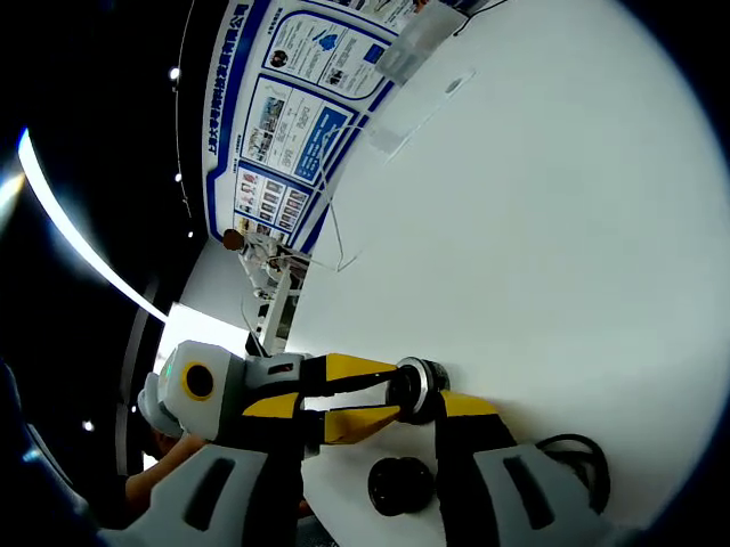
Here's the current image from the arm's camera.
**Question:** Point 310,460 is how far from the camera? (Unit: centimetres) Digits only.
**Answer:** 24.7

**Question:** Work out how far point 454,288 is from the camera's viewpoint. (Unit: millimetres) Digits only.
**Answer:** 158

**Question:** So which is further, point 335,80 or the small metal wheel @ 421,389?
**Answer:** point 335,80

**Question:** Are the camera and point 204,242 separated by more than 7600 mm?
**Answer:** No.

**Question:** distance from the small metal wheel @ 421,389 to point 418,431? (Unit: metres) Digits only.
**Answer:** 0.037

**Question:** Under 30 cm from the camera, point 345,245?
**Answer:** No.

